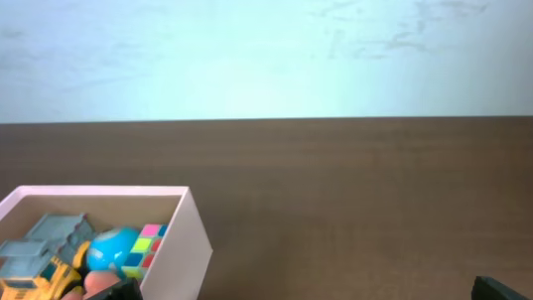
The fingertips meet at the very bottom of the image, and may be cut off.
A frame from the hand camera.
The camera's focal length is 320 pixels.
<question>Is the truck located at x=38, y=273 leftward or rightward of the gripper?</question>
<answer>Left</answer>
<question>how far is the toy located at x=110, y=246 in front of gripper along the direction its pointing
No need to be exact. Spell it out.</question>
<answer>Nineteen centimetres</answer>
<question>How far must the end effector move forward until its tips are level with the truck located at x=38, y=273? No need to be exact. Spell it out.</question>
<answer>Sixteen centimetres</answer>
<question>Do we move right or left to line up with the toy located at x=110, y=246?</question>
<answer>Left</answer>
